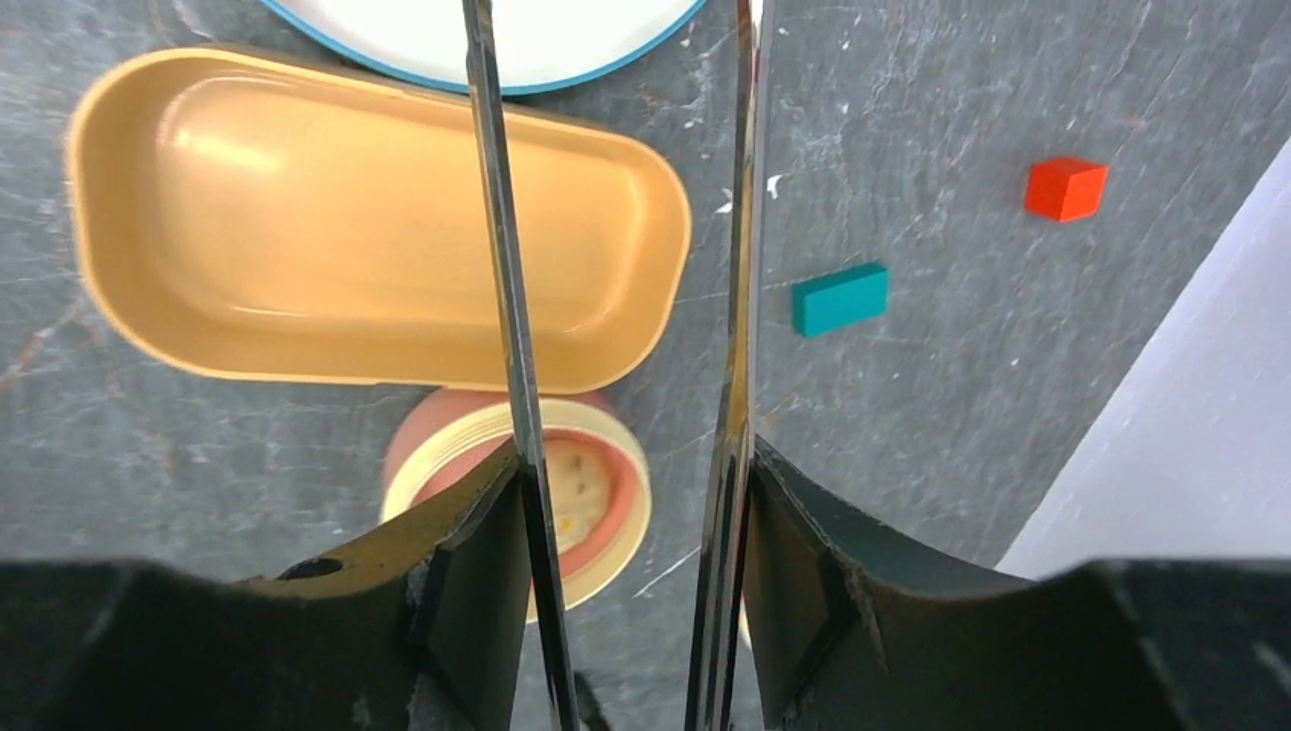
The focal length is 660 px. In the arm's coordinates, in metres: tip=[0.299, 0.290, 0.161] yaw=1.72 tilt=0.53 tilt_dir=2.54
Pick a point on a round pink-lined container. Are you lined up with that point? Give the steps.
Round pink-lined container: pixel (454, 427)
Where the gripper would land: (503, 242)
Offset right in the image: about -0.033 m
Offset up in the image: about -0.056 m
Image right, in the arm's axes = (cos(yaw), sin(yaw)) = (cos(1.72), sin(1.72)) = (-0.149, 0.989)
Image up, in the arm's axes = (-sin(yaw), cos(yaw)) = (-0.989, -0.149)
Move = offset right * image right + offset up * image up = -0.033 * (-0.149, 0.989) + (-0.056) * (-0.989, -0.149) = (0.060, -0.024) m
Target = tip + move = (0.299, 0.290) + (0.060, -0.024) = (0.359, 0.266) m
Distance to move = sqrt(0.060^2 + (-0.024)^2) = 0.065 m
Lined up (within 0.02 m)? 0.065 >= 0.02, so no
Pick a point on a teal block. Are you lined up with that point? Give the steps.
Teal block: pixel (841, 297)
Where the gripper would land: (503, 242)
Offset right in the image: about 0.163 m
Offset up in the image: about -0.044 m
Image right, in the arm's axes = (cos(yaw), sin(yaw)) = (cos(1.72), sin(1.72)) = (-0.149, 0.989)
Image up, in the arm's axes = (-sin(yaw), cos(yaw)) = (-0.989, -0.149)
Move = offset right * image right + offset up * image up = 0.163 * (-0.149, 0.989) + (-0.044) * (-0.989, -0.149) = (0.019, 0.168) m
Target = tip + move = (0.299, 0.290) + (0.019, 0.168) = (0.318, 0.458) m
Distance to move = sqrt(0.019^2 + 0.168^2) = 0.169 m
Lined up (within 0.02 m)? 0.169 >= 0.02, so no
